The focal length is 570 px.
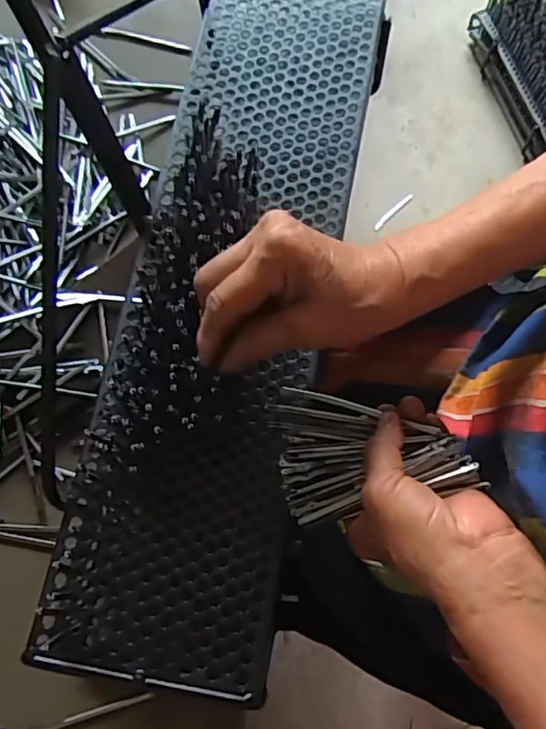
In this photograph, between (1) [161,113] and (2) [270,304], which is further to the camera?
(1) [161,113]

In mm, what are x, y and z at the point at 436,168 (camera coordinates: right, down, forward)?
(324, -385, 1121)

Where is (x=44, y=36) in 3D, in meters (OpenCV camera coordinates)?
(-0.106, -0.153, 0.281)

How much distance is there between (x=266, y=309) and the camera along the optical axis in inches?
12.02

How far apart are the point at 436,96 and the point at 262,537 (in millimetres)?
1136

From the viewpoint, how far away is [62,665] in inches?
13.70

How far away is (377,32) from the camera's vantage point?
0.476 metres

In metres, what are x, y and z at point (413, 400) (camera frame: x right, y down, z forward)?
(0.088, 0.023, 0.350)

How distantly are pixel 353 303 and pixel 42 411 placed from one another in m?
0.298

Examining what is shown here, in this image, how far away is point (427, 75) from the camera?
1.238m

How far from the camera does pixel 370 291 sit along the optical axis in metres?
0.304

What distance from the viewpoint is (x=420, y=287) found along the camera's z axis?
31.2 cm

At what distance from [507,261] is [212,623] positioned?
0.279 meters

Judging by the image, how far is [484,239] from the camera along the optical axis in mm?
309

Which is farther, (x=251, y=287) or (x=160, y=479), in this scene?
(x=160, y=479)

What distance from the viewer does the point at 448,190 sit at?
1106 millimetres

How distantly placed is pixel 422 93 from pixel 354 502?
3.720 feet

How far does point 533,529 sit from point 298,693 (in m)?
0.735

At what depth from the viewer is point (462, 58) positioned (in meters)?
1.229

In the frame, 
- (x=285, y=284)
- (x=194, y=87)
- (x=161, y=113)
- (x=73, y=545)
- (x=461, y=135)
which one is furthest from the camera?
(x=461, y=135)

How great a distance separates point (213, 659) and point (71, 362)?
263mm

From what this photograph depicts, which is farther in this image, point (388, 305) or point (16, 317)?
point (16, 317)

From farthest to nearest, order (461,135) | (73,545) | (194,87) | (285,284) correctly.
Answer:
(461,135)
(194,87)
(73,545)
(285,284)
